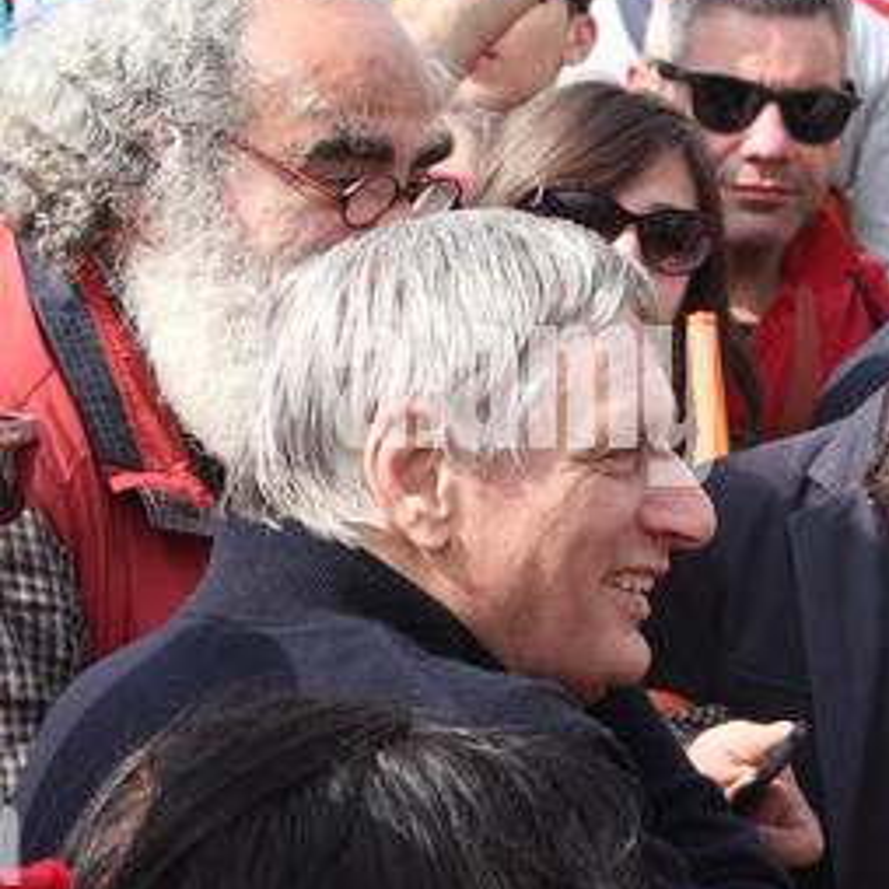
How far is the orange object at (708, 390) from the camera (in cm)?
306.1
